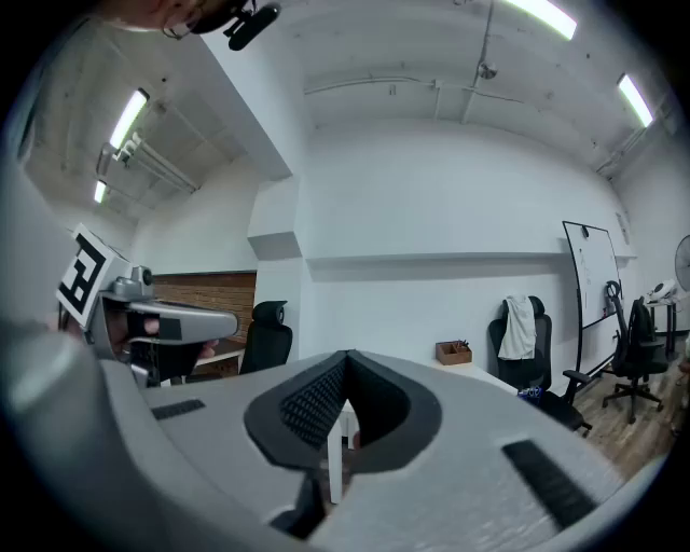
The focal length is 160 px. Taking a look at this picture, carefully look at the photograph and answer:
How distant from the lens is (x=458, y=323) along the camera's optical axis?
1037 mm

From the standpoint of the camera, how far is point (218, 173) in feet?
5.986

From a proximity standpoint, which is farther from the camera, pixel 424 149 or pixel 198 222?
pixel 198 222

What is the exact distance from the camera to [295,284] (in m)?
1.123

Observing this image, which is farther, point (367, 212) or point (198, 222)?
point (198, 222)

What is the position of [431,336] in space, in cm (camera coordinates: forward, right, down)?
(105.9, 62.0, 46.9)

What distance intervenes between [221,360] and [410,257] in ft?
6.884

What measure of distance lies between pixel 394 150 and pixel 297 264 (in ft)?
4.395

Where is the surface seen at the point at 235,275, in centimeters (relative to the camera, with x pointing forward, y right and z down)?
(151.4, -116.2, 3.1)

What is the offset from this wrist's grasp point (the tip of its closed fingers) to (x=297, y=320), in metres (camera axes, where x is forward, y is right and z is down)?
(0.952, -0.330, 0.276)

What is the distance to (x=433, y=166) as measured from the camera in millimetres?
1158

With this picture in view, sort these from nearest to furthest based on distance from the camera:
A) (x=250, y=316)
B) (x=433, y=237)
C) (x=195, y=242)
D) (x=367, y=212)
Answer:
(x=433, y=237) < (x=367, y=212) < (x=250, y=316) < (x=195, y=242)

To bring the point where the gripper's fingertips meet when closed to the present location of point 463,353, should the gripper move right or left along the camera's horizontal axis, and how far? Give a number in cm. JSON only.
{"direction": "right", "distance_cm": 75.9}

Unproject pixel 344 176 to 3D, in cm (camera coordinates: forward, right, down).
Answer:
(128.7, -1.7, -83.3)

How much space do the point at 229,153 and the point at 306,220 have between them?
78.52 inches

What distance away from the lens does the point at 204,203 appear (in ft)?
5.608

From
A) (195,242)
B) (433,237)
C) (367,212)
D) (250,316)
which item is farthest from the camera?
(195,242)

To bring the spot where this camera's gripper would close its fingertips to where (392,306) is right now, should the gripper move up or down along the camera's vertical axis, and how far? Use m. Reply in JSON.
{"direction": "down", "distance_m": 0.199}

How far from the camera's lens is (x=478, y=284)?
1.064 meters

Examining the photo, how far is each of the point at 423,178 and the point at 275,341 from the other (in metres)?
1.591

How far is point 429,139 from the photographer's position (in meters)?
1.231

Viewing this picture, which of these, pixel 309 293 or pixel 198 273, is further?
pixel 198 273

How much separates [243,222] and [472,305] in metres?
2.167

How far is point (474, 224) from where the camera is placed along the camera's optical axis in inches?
39.20

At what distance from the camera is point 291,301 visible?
1.099 meters

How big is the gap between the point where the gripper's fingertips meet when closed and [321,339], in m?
1.205

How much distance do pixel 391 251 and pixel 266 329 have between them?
0.971 meters
